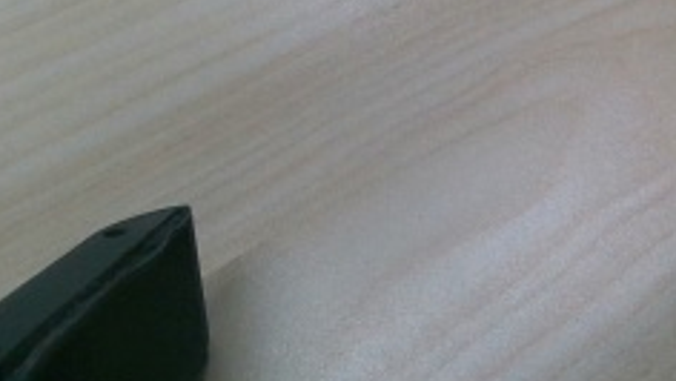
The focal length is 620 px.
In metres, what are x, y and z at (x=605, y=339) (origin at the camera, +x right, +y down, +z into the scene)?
(0.045, 0.025, 0.099)

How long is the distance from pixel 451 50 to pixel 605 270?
5.5 centimetres

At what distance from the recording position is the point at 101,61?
137 millimetres

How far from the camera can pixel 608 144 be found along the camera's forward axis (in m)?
0.114

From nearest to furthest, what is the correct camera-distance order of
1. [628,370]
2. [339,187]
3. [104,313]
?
[104,313] → [628,370] → [339,187]

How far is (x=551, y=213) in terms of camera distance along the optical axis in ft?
0.360

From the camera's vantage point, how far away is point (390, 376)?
102 millimetres

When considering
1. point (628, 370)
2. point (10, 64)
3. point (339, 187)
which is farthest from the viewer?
point (10, 64)

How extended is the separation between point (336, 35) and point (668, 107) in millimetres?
70

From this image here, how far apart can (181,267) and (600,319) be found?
0.067 metres

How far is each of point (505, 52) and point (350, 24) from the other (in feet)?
0.110

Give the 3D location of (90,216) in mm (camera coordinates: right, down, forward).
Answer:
(-44, 5, 122)

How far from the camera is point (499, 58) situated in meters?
0.126

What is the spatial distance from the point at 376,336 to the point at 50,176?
0.226ft

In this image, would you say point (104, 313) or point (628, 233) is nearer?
point (104, 313)

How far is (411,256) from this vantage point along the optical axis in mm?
110

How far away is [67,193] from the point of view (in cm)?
12.5

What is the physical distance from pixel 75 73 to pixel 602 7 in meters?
0.111

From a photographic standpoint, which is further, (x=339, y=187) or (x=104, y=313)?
(x=339, y=187)

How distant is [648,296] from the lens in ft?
0.330

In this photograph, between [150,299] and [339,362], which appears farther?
[339,362]

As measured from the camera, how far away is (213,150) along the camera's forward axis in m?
0.125

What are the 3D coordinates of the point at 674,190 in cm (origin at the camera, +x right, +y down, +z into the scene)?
(6.3, 0.0, 10.8)
